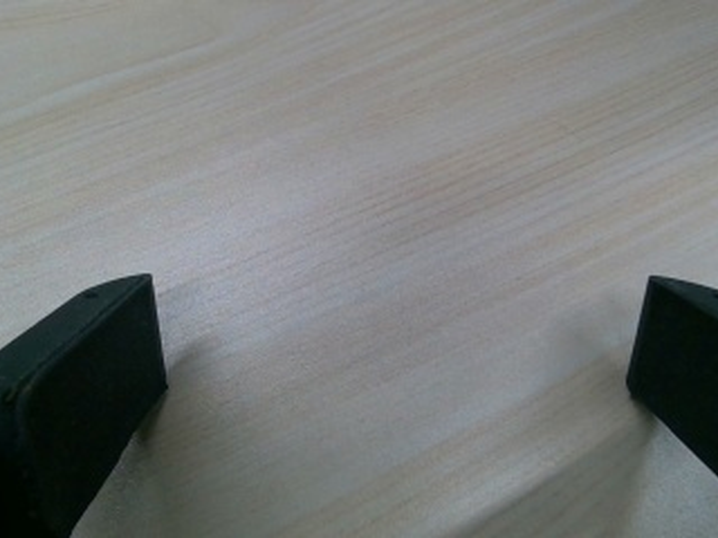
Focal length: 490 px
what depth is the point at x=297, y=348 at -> That's 10.2 cm.
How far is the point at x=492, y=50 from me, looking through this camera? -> The point at x=492, y=50 sits about 14.1 cm away.
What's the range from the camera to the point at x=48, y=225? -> Roughly 11.4 cm from the viewpoint.
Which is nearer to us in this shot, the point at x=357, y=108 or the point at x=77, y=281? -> Going with the point at x=77, y=281.
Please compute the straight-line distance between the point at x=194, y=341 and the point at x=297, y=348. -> Best guess: 2.2 cm.
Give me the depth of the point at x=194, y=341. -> I'd estimate 10.2 cm.
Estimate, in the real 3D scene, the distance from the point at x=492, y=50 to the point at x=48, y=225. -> ~12.7 cm
